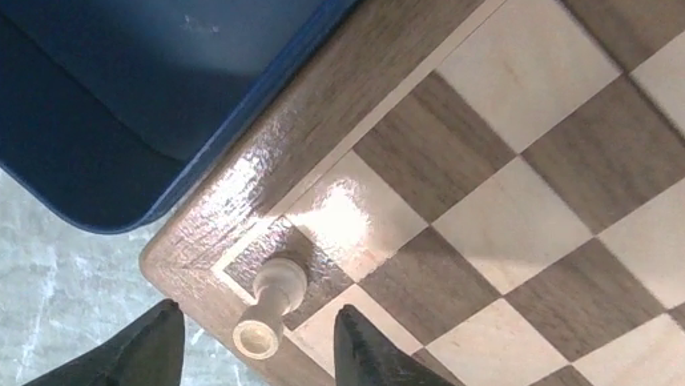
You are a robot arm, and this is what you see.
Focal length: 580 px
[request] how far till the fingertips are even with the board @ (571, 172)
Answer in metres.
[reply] 0.024 m.
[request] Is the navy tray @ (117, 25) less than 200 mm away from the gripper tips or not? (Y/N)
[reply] Y
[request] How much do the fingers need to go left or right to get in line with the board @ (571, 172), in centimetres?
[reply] Looks like 7.9 cm to the right.
